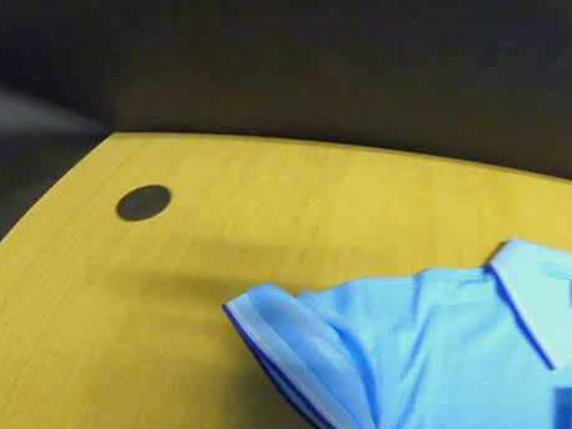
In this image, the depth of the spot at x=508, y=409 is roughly 18 cm.
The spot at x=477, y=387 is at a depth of 19 cm.
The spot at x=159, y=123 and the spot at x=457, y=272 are 36 cm apart.
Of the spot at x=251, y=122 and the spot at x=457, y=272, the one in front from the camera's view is the spot at x=457, y=272.
